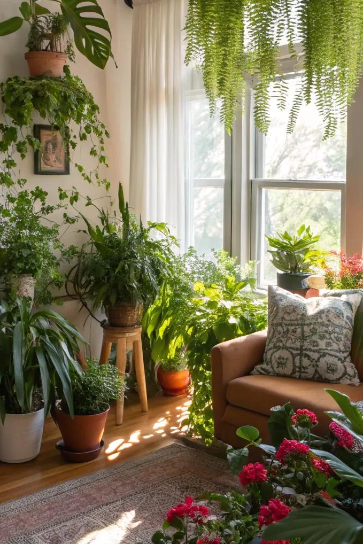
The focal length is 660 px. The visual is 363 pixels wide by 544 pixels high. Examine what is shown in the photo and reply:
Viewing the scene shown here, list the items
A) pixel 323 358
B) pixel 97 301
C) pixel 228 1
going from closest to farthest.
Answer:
pixel 228 1 → pixel 323 358 → pixel 97 301

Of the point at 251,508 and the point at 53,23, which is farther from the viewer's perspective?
the point at 53,23

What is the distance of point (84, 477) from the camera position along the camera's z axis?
3230 mm

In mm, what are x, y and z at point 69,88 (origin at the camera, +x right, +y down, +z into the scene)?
(-685, -1126, 4038)

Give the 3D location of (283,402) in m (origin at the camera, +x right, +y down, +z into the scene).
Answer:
(0.45, 0.57, 2.94)

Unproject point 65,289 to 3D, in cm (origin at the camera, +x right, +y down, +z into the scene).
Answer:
(-78, 12, 443)

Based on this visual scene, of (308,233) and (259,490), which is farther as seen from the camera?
(308,233)

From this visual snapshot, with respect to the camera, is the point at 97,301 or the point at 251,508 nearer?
the point at 251,508

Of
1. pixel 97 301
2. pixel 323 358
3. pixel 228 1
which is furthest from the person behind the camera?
pixel 97 301

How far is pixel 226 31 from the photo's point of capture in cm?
153

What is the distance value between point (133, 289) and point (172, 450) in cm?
93

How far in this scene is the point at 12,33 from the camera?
4058 millimetres

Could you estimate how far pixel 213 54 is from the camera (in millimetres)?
1577

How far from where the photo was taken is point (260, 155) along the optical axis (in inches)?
164

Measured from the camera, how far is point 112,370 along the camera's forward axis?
361cm

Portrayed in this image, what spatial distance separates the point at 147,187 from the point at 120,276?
3.01 feet

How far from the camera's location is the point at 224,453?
343 centimetres

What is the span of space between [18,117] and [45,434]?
73.1 inches

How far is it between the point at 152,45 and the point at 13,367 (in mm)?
2414

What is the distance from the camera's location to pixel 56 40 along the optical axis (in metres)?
4.00

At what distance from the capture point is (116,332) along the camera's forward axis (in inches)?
155

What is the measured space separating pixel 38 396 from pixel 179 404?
1148mm

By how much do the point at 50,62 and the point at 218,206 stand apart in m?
1.41
